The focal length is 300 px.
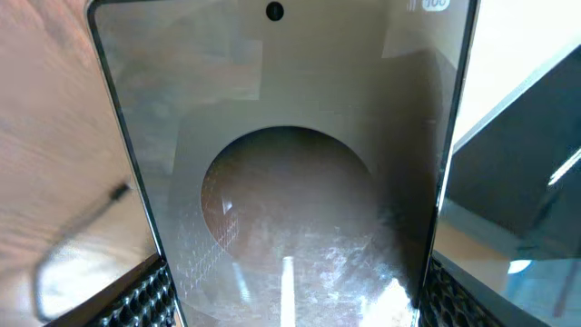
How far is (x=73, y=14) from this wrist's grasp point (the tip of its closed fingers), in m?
0.25

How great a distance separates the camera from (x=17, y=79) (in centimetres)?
21.1

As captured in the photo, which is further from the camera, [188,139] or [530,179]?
[530,179]

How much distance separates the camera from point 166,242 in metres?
0.08

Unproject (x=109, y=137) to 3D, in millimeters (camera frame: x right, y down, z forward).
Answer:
(-192, -28, 307)

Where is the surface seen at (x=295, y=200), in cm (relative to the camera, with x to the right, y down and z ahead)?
(0.1, 0.9, 7.6)

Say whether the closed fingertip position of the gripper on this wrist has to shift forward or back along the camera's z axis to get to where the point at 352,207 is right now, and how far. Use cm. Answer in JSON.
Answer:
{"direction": "back", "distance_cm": 2.0}

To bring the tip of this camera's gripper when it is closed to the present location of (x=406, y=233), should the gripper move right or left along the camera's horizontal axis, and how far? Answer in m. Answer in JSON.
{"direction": "right", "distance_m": 0.031}

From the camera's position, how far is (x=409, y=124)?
66 millimetres

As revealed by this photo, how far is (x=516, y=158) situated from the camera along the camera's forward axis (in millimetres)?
695

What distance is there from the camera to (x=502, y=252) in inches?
40.07

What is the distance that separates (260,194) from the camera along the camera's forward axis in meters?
0.08

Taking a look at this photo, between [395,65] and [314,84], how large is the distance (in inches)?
0.67

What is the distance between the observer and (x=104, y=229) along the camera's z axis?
1.248ft

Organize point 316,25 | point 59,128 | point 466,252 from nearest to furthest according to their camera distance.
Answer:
point 316,25 → point 59,128 → point 466,252

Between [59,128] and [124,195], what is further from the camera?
[124,195]

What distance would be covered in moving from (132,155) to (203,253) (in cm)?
3.3

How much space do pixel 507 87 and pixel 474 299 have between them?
52.4cm

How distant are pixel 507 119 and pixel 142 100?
680mm

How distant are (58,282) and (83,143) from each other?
20.3 cm

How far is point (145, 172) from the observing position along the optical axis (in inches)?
2.95

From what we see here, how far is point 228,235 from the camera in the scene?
8.1 cm

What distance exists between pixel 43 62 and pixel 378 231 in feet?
0.89

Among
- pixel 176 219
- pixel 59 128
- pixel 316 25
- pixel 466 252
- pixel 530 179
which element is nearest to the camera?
pixel 316 25

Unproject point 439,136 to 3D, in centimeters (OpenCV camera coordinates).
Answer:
(3.3, -0.6, 6.7)

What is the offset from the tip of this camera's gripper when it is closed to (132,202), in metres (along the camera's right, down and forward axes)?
(-0.217, 0.018, 0.305)

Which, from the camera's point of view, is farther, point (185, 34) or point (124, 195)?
point (124, 195)
